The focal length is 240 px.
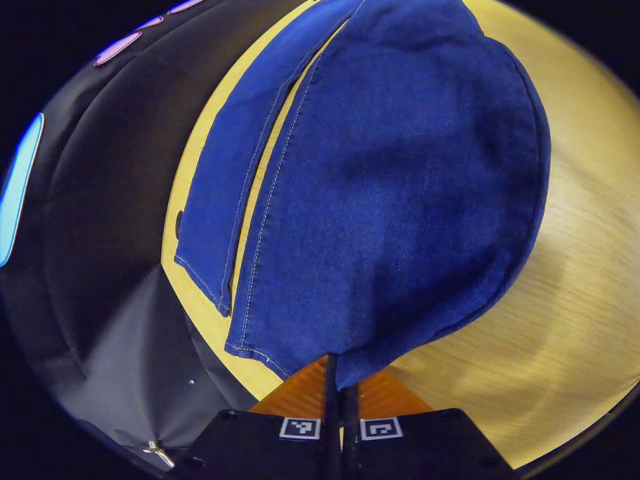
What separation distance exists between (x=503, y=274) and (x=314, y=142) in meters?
0.147

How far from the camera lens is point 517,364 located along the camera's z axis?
0.067 meters

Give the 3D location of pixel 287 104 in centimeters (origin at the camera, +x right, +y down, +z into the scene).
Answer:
(-3.5, -14.8, 18.8)

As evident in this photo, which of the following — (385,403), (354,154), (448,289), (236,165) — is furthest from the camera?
(236,165)

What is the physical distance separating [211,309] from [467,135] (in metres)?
0.323

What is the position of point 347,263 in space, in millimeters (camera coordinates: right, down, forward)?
(15, 15, 129)

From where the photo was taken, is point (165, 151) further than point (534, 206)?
Yes

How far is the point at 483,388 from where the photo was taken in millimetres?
76

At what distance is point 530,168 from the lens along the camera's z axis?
66mm

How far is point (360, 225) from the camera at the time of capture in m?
0.125

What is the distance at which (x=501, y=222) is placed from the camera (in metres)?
0.078

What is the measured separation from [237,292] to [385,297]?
143 mm

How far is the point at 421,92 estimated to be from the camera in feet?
0.325

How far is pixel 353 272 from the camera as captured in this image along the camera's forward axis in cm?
12.6

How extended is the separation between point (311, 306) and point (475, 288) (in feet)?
0.326

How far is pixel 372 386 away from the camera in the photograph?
0.082 metres

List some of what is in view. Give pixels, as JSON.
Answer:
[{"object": "light wooden table", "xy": [591, 277]}]
